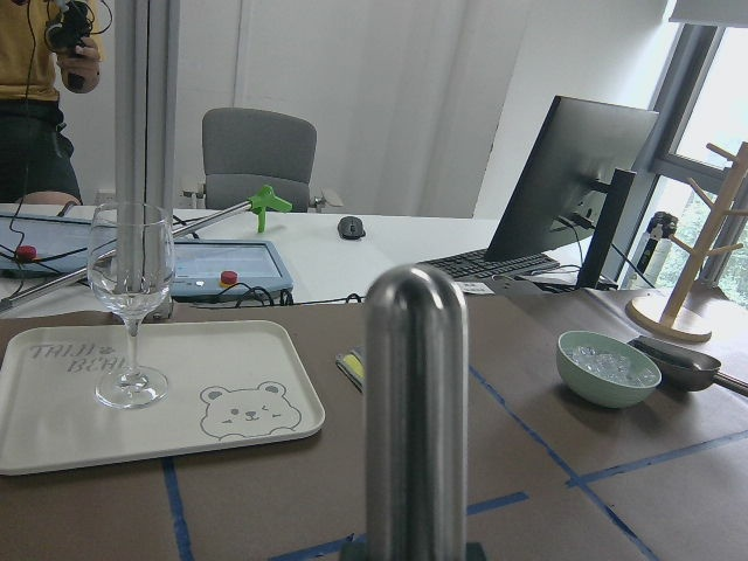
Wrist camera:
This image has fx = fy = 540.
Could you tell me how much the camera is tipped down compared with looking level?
24°.
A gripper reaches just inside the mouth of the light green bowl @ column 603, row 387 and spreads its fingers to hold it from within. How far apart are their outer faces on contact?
12.4 centimetres.
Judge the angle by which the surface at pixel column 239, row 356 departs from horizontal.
1°.
